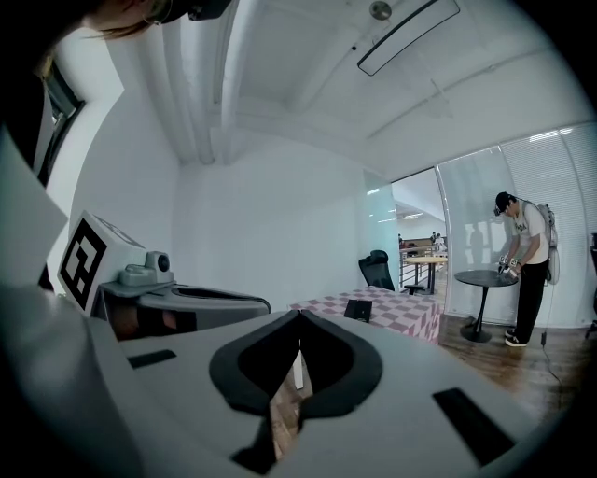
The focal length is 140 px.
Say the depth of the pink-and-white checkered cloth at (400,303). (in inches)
About 28.6 in.
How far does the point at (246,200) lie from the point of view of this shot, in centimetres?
About 132.6 cm from the camera.
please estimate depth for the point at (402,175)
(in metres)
2.133 m or so.
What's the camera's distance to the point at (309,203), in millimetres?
About 1628 mm from the camera.
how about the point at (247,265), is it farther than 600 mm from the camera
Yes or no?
Yes.
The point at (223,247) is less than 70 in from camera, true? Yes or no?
Yes.
